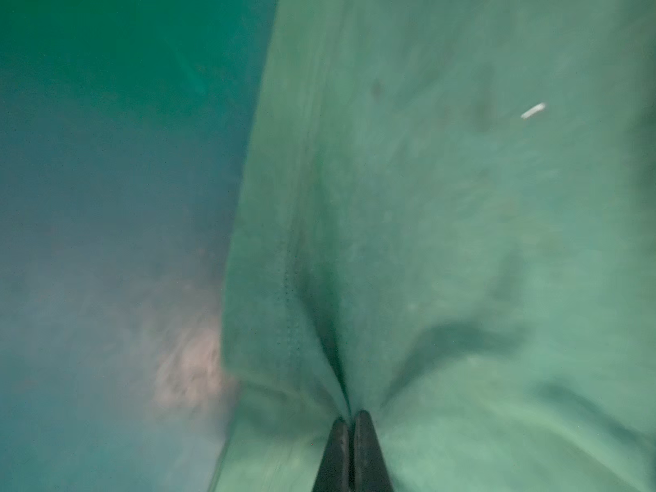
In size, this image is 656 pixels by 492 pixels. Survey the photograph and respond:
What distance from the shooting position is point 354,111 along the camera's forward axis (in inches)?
3.81

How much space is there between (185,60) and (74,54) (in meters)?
0.035

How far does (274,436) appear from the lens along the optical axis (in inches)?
4.40

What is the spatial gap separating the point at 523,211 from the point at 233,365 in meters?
0.126

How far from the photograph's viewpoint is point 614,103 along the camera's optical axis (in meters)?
0.097

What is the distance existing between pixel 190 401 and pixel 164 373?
0.57 inches

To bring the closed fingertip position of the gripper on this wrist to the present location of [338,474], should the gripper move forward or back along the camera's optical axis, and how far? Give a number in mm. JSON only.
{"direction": "back", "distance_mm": 27}

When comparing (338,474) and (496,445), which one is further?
(496,445)

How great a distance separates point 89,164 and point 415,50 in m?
0.118

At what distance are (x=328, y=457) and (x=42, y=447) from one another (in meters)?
0.116

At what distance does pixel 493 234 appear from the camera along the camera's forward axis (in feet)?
0.329

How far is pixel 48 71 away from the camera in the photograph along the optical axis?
10.0cm

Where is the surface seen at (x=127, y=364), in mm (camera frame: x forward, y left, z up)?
(108, 75, -42)

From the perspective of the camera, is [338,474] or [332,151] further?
[332,151]

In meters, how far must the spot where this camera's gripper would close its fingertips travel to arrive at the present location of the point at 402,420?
0.034

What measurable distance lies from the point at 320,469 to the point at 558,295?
108mm

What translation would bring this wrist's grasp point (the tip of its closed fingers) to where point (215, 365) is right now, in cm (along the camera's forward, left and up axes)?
(1.8, 5.0, 1.0)

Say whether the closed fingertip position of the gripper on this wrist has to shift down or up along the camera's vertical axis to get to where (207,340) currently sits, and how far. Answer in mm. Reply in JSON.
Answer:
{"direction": "up", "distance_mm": 20}

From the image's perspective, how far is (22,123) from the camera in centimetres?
10.1

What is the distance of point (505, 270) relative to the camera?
0.333ft

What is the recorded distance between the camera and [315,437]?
110 mm

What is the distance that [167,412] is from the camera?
111 mm

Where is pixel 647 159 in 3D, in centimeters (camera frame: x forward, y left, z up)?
(9.7, -12.2, 3.1)

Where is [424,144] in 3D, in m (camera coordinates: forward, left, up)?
(0.096, -0.034, 0.033)
